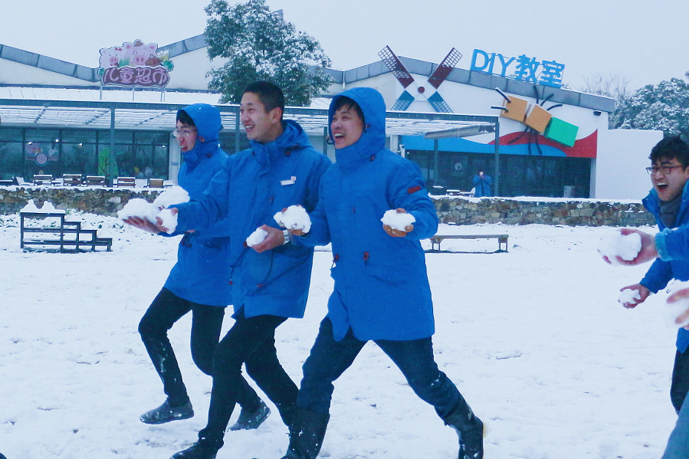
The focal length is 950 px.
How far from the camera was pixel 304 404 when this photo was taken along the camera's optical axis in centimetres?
445

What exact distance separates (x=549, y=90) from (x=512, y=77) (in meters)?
2.21

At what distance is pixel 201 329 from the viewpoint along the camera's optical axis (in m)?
4.94

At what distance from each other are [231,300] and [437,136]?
3228 cm

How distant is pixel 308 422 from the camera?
4.44 meters

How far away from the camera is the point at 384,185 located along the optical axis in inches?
167

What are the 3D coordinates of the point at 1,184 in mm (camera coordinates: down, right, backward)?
(-1282, -9697, -25645)

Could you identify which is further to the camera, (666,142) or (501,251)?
(501,251)

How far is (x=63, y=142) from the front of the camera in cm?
3533

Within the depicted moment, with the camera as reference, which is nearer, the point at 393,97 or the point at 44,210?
the point at 44,210

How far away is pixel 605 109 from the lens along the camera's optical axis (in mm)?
41790

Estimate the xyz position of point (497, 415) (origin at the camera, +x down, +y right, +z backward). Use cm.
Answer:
(111, 89, -594)

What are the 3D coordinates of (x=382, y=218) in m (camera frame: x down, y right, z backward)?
(-0.05, 0.15, -4.20)

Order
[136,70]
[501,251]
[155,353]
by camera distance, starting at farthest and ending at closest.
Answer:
1. [136,70]
2. [501,251]
3. [155,353]

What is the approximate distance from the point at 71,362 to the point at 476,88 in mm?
37328

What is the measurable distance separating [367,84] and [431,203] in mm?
40156

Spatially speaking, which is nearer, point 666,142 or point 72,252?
point 666,142

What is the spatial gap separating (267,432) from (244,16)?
3090 cm

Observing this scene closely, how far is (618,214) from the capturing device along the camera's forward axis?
2888cm

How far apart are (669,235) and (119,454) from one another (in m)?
2.83

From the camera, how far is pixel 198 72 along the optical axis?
4201cm

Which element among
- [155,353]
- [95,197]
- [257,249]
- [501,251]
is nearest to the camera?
[257,249]

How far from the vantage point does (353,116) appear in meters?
4.28
